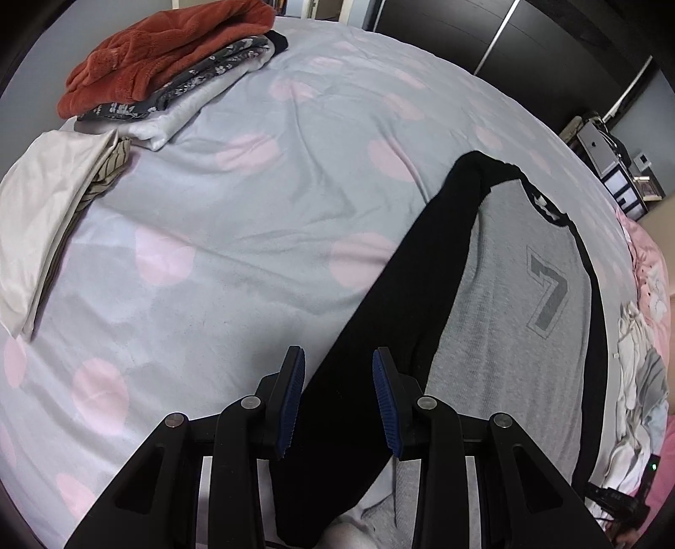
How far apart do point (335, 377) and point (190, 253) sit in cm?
16.8

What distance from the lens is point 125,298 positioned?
7.39 inches

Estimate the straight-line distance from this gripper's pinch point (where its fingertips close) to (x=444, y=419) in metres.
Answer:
0.071

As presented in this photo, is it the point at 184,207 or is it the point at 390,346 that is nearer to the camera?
the point at 390,346

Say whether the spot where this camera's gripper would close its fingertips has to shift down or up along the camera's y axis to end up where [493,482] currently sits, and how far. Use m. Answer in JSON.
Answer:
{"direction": "down", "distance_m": 0.020}

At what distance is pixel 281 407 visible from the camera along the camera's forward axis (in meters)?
0.078

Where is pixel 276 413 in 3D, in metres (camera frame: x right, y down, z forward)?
(-0.019, 0.041, 0.075)

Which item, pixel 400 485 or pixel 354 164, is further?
pixel 354 164

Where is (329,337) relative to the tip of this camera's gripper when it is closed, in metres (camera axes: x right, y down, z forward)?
(-0.006, 0.004, 0.069)

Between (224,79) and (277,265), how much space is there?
12.44 inches

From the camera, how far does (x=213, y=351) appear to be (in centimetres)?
18.6

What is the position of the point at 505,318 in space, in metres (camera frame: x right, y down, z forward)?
(0.164, 0.031, 0.215)

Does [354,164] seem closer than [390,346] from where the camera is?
No

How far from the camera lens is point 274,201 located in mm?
236

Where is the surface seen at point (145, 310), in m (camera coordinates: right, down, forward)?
(-0.174, 0.021, 0.189)

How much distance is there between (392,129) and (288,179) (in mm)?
164

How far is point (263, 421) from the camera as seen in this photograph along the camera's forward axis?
0.238 feet

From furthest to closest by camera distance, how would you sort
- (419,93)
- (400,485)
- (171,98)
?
1. (419,93)
2. (171,98)
3. (400,485)

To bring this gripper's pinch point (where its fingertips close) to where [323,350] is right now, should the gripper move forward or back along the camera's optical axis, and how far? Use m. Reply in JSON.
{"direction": "forward", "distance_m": 0.065}

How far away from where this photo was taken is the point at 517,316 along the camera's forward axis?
217 millimetres

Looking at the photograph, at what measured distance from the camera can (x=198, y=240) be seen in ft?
0.712

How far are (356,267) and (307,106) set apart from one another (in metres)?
0.254

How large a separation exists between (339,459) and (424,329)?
0.123 metres

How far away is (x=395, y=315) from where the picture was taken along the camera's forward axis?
0.666 feet

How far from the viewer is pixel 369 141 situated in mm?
279

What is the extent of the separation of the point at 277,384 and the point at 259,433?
0.90 inches

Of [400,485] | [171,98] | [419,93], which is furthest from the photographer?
[419,93]
